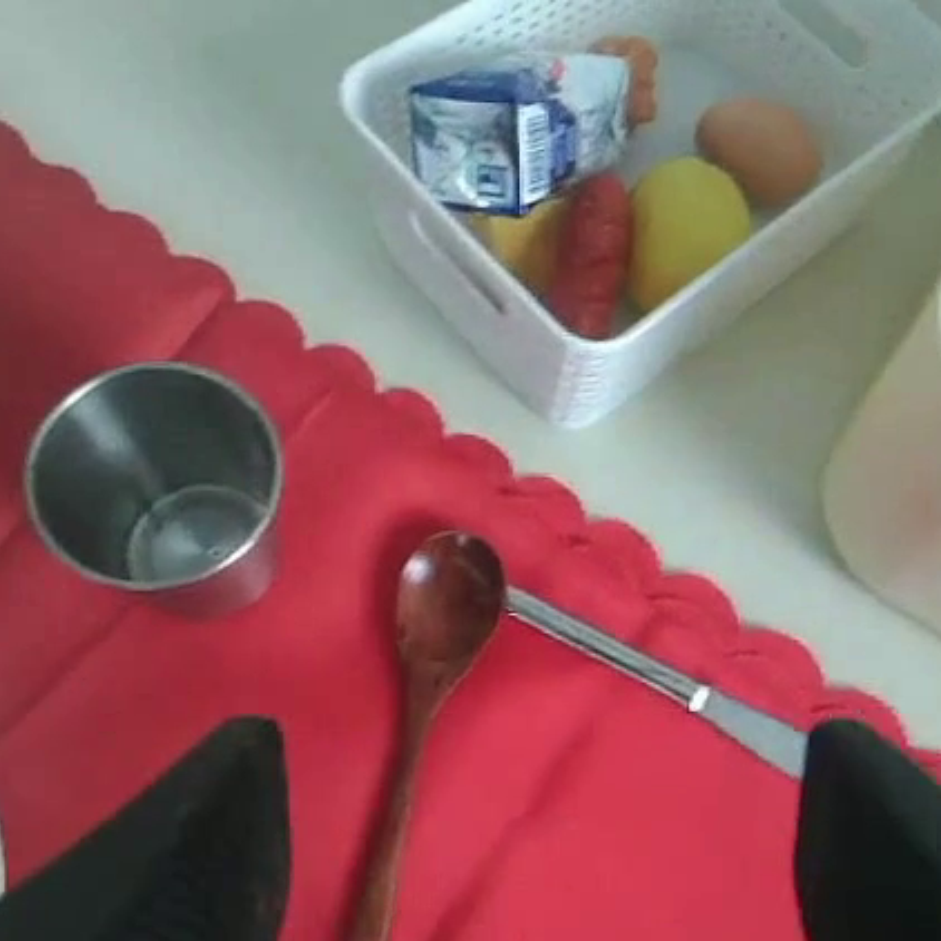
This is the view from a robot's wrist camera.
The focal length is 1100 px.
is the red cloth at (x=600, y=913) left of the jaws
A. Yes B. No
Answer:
B
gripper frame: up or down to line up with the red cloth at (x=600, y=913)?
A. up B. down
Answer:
B
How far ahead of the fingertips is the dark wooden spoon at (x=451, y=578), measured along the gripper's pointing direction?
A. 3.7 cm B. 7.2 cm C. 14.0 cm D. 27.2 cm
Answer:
D
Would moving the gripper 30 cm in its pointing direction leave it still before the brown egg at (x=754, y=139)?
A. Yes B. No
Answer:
A
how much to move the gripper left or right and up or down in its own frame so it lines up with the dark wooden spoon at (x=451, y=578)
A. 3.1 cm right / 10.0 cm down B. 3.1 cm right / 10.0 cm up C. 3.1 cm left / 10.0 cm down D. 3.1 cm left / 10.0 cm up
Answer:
C
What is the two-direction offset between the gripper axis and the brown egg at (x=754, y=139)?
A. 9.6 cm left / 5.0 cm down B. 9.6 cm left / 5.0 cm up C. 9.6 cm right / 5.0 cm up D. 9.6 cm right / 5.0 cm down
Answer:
C
